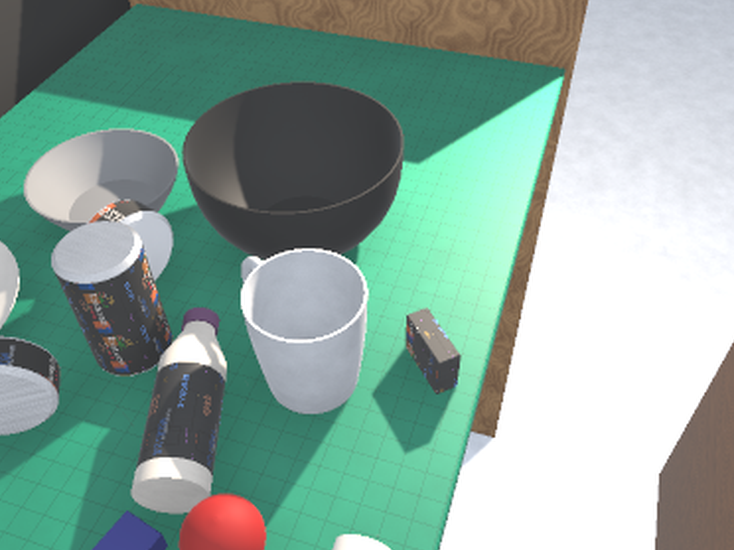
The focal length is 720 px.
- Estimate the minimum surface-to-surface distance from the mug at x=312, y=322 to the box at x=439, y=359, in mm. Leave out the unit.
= 40
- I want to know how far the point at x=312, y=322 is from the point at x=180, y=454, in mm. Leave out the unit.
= 165
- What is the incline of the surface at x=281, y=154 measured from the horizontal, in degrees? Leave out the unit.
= 56
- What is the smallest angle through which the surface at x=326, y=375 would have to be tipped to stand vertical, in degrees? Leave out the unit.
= 5
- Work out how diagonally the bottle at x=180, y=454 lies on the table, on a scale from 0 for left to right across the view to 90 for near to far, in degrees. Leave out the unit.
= 89
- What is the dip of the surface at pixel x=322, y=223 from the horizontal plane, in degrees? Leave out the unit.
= 87
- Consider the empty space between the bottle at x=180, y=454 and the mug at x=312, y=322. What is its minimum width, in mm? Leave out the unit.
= 26
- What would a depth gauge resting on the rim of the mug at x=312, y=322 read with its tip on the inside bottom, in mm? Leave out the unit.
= 95
